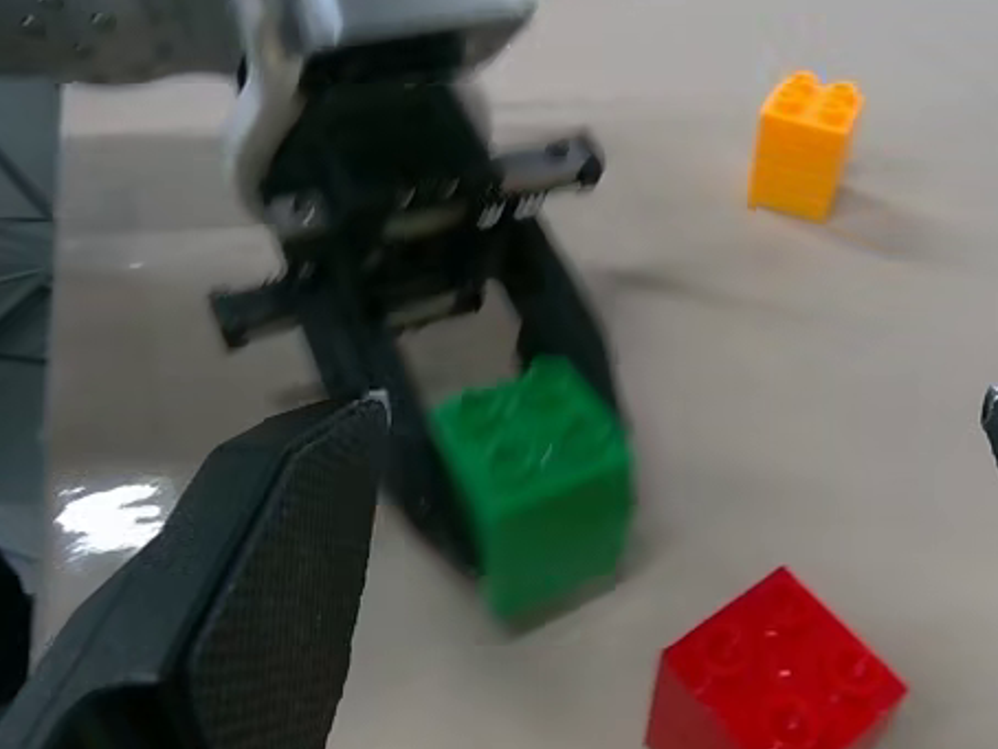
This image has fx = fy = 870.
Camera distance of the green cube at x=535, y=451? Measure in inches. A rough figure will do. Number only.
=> 7
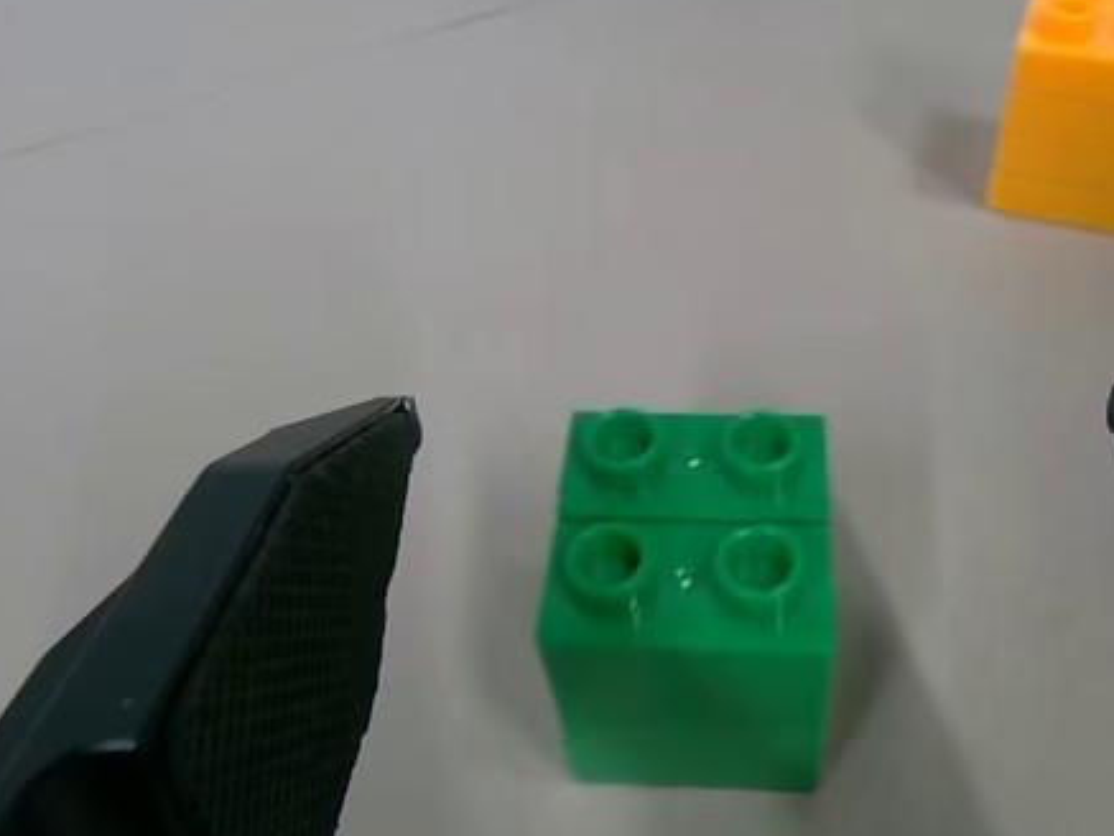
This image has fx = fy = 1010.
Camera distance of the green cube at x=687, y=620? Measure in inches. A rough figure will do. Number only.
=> 4
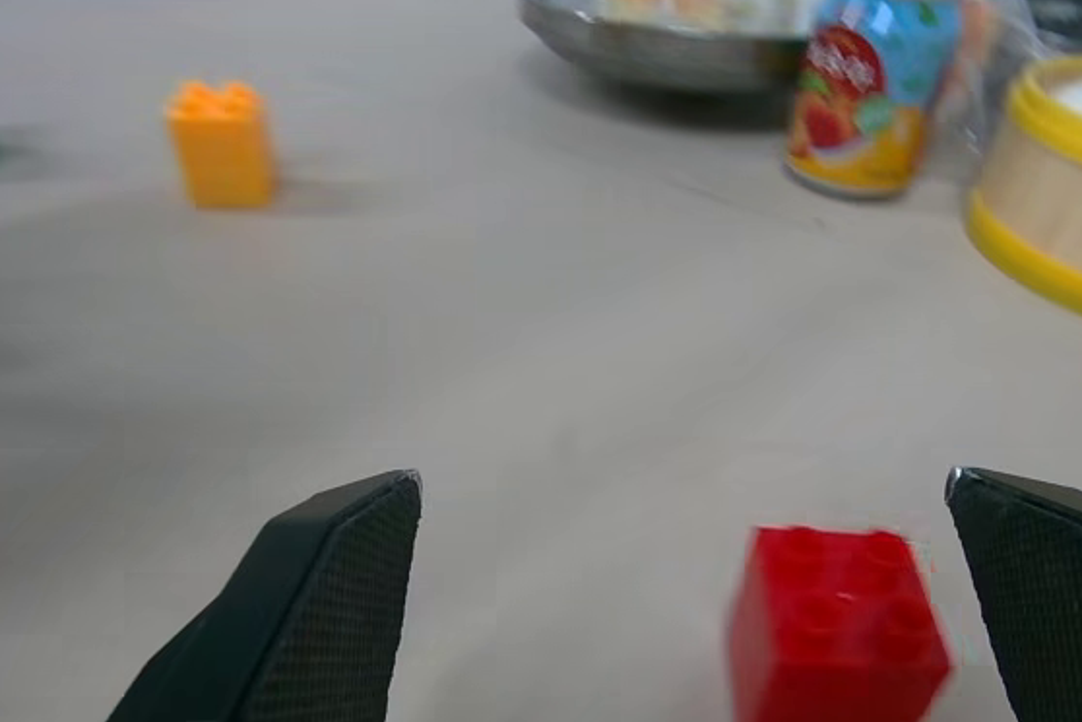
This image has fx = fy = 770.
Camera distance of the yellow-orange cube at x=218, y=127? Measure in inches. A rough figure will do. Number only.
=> 11
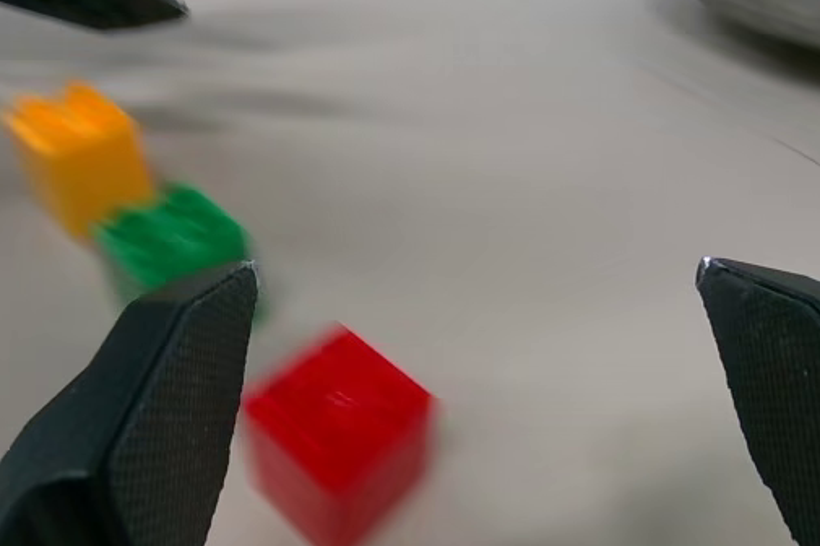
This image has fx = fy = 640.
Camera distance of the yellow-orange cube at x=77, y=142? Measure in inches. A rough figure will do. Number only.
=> 8
